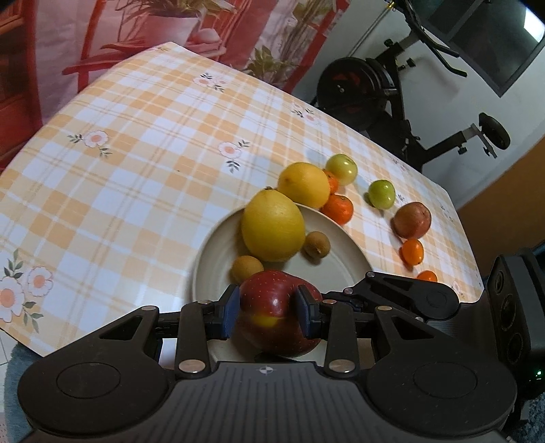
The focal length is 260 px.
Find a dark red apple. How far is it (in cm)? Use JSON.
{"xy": [267, 322], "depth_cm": 14.3}
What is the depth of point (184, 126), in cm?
29.7
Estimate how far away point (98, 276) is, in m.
0.170
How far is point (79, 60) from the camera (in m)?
0.321
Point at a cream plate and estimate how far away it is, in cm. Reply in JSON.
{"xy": [345, 265], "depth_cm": 27.7}
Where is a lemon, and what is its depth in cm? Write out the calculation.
Location: (273, 223)
Opposite edges: (248, 203), (296, 252)
Size in the image = sqrt((296 - 248)^2 + (252 - 203)^2) = 69 px
Real size ≈ 5.8 cm
Distance = focal length * real size / size in the image = 260 * 5.8 / 69 = 21.9 cm
